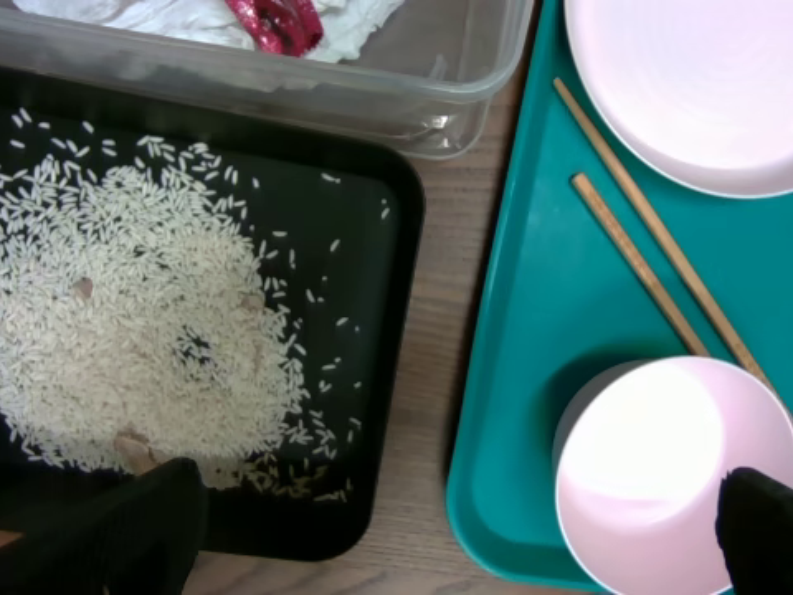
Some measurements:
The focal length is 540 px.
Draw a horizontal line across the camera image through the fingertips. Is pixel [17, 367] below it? no
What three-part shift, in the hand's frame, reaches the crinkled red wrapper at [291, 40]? 7.2 cm left, then 7.1 cm up, then 17.9 cm forward
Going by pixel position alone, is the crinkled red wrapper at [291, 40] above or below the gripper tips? above
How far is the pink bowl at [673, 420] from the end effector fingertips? 22.7 cm
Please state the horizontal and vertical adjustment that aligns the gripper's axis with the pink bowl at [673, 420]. 11.3 cm right, then 11.4 cm down
